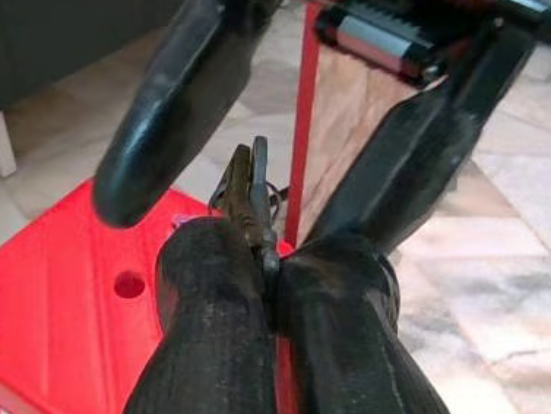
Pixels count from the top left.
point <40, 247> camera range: 54.2cm
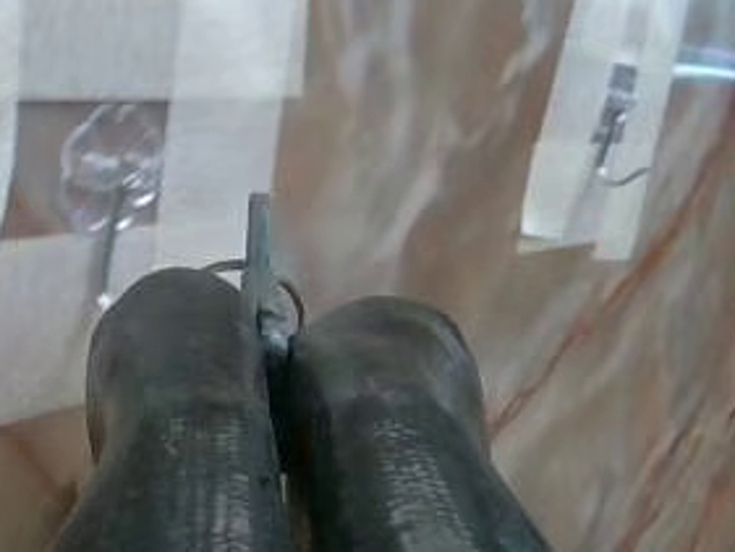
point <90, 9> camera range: 15.7cm
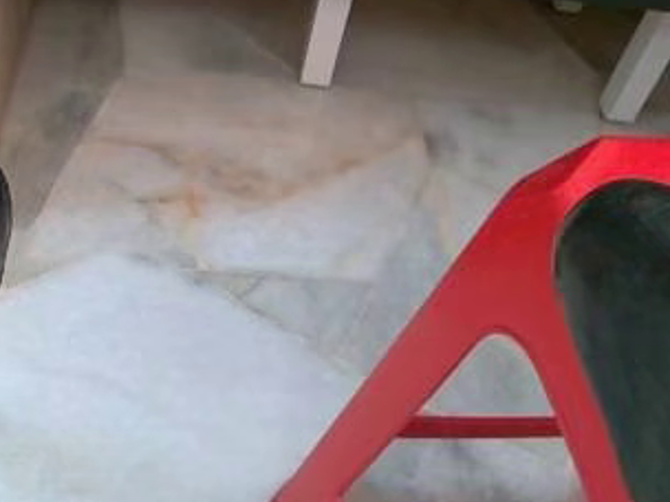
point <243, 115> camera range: 104.4cm
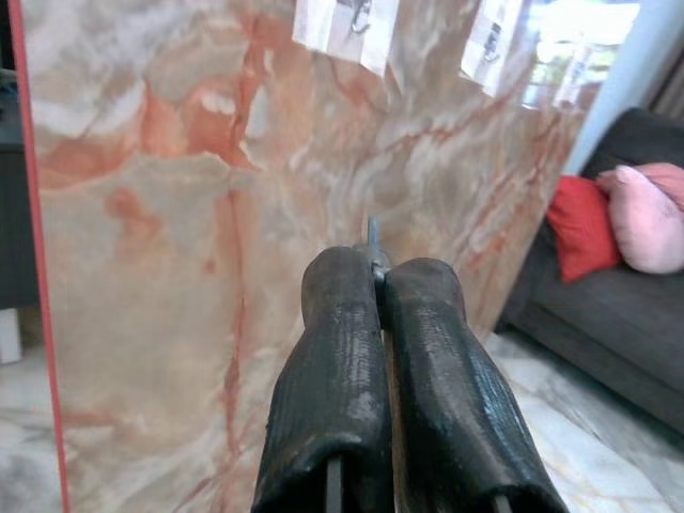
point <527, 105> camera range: 57.7cm
